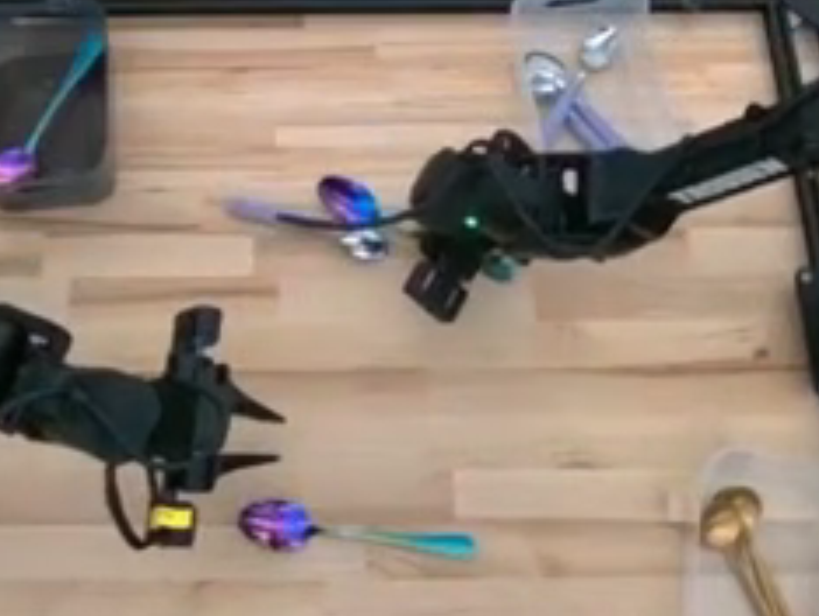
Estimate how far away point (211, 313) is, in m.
0.866
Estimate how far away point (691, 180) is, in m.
0.786
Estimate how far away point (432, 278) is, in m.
0.967
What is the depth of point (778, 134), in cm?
73.5
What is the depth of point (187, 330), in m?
0.866
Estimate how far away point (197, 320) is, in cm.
86.4
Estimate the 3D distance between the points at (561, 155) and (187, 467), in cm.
37.6
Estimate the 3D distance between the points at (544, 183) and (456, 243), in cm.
14.0
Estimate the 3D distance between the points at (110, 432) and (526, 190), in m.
0.360
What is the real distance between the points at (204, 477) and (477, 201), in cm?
29.4
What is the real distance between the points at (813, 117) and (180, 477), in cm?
51.7
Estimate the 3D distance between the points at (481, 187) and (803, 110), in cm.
24.2
